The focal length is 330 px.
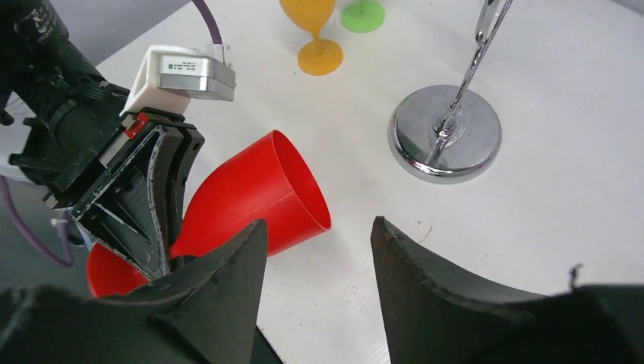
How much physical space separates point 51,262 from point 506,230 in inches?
24.41

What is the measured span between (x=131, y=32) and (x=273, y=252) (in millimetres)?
644

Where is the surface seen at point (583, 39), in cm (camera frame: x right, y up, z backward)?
(39.3, 21.8, -48.8)

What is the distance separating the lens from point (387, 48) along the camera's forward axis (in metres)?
0.528

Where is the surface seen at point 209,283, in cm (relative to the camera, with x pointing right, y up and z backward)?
(-2.7, -2.3, -7.8)

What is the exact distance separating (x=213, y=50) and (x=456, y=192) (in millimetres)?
334

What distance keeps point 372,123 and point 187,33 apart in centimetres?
39.7

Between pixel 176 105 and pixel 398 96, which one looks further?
pixel 398 96

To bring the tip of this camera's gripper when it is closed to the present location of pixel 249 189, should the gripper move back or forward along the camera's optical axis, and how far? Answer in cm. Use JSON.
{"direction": "forward", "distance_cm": 6.1}

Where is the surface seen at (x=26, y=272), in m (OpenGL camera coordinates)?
(-0.423, -0.126, -0.465)

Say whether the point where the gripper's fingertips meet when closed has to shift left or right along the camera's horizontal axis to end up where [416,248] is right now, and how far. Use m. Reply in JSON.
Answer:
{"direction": "right", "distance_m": 0.031}

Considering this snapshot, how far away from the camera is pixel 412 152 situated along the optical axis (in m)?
0.434

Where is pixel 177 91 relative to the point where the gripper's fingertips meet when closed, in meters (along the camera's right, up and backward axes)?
(-0.099, 0.083, -0.077)

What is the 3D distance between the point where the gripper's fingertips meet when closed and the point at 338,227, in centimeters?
28.3

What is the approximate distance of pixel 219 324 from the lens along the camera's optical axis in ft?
0.263

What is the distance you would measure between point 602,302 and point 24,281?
0.633m

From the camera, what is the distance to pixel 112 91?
25.2cm

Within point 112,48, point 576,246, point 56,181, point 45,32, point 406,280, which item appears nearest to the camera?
point 406,280

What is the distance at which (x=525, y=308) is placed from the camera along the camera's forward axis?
0.042 meters

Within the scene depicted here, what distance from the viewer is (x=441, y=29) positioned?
530 millimetres

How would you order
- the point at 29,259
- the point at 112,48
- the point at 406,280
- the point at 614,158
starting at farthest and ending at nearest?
the point at 112,48
the point at 29,259
the point at 614,158
the point at 406,280

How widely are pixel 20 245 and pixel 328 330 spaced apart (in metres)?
0.475

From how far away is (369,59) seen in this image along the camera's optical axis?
0.525 m

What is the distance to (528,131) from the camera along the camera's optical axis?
0.443 m

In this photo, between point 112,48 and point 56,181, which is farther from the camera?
point 112,48

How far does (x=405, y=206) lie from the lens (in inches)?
16.82

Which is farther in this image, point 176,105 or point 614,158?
point 614,158
